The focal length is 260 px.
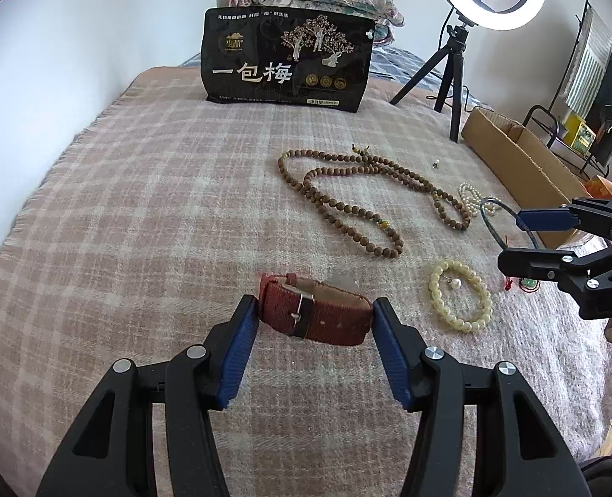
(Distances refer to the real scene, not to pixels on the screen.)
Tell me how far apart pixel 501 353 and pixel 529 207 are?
215 millimetres

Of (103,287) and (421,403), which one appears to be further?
(103,287)

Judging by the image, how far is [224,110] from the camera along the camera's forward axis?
0.993 ft

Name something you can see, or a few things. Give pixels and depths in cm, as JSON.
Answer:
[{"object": "bed", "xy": [141, 206], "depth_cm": 18.9}]

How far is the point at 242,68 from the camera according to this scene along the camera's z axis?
286 mm

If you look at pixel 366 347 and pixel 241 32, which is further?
pixel 241 32

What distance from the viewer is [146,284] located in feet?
0.498

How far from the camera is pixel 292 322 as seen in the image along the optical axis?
0.350ft

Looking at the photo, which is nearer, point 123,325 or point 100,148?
point 123,325

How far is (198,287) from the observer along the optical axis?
157 millimetres

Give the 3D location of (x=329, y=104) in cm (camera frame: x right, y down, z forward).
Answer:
(3.3, -20.7, 33.4)

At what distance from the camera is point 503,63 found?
1.140 meters

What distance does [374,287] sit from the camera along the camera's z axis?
173mm

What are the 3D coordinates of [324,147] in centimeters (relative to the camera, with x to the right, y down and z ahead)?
(1.9, -11.0, 26.8)

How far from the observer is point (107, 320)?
0.131 meters

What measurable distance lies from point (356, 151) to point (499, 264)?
0.181 meters

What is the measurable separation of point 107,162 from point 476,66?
7.010 feet

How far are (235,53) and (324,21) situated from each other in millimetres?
127
